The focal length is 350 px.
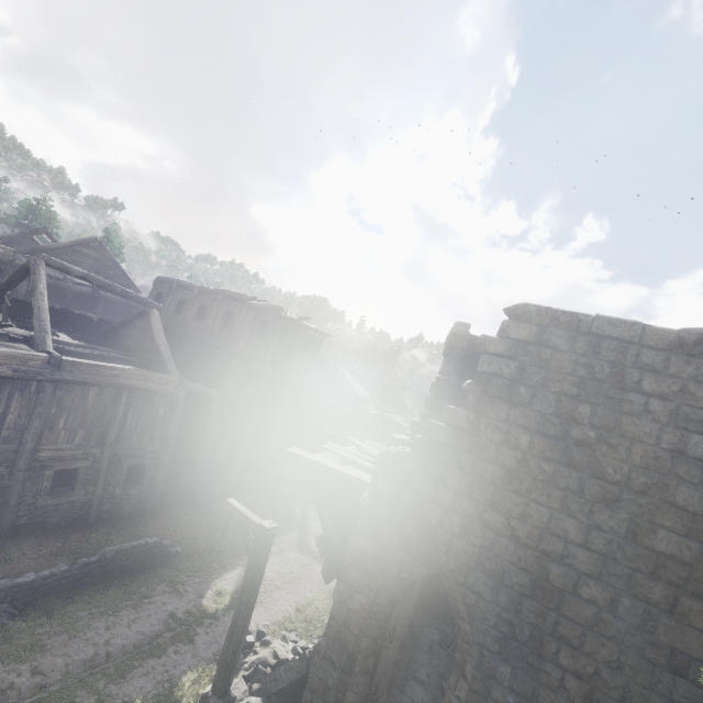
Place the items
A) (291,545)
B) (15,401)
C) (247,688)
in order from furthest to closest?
(291,545) → (15,401) → (247,688)

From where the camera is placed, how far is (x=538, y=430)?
677 centimetres

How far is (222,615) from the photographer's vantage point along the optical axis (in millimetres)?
10820

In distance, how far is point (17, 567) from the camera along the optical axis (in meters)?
10.1

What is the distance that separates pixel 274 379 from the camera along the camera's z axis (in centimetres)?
2062

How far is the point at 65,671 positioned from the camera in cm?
775

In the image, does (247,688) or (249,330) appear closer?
(247,688)

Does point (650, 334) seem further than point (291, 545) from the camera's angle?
No

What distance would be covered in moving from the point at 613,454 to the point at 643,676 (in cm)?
347

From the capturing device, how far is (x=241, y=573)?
13055mm

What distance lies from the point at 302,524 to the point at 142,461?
8918mm

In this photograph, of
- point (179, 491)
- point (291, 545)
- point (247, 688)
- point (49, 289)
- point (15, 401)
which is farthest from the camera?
point (49, 289)

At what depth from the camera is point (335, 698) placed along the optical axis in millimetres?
7617

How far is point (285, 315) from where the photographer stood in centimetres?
1984

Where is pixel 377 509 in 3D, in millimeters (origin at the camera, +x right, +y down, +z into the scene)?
(575, 3514, 7836)

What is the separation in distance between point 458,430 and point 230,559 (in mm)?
11446

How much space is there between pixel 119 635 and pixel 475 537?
9.39 m

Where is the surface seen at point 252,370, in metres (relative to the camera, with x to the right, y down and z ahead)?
(-5.51, 1.07, 19.48)

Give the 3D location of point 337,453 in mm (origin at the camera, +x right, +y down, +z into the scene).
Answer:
(-408, 3022, 10453)

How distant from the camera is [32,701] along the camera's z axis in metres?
7.01

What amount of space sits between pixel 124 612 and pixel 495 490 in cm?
1053

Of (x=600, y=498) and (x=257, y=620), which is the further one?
(x=257, y=620)

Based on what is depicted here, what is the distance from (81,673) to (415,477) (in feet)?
28.4
